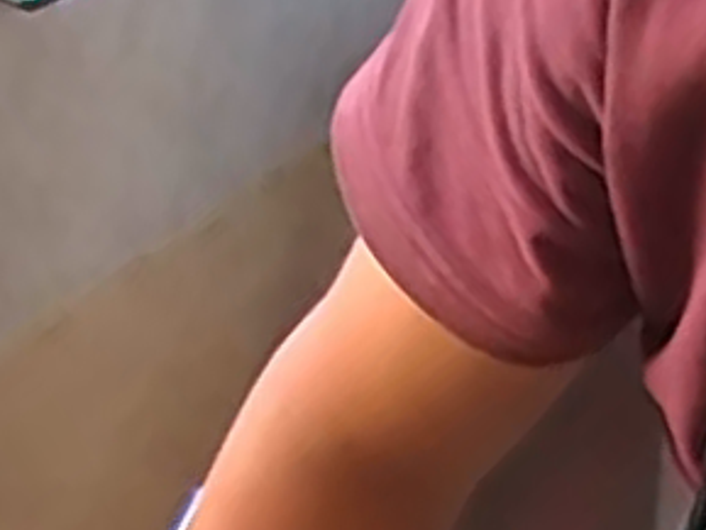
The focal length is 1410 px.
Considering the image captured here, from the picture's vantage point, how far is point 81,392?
1.207 m

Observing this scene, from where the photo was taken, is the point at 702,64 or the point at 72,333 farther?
the point at 72,333

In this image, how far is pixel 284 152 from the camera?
1.315m

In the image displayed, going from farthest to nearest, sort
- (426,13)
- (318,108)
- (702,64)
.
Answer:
(318,108)
(426,13)
(702,64)

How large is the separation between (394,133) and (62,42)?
26.66 inches

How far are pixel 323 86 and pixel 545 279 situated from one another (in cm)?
99.6

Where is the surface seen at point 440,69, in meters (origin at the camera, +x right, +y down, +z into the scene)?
(0.023, -0.051, 0.366)

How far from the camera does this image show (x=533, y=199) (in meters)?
0.344

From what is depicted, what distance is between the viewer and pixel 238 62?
1209 mm

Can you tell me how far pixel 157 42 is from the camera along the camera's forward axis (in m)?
1.098

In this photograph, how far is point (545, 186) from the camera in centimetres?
33.8

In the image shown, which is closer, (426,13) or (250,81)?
(426,13)

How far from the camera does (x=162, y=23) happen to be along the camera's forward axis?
1.094 metres

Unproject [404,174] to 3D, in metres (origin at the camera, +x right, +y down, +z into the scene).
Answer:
(0.014, -0.024, 0.377)

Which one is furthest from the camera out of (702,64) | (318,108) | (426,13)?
(318,108)

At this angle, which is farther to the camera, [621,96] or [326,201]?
[326,201]

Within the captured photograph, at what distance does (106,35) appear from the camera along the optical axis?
41.22 inches

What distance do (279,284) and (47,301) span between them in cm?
29.3

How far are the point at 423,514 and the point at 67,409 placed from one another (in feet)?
2.566

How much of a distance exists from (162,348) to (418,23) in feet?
3.026

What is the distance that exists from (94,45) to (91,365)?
300 mm

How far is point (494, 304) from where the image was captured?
1.226ft

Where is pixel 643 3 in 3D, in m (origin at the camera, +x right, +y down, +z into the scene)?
(0.060, -0.054, 0.290)
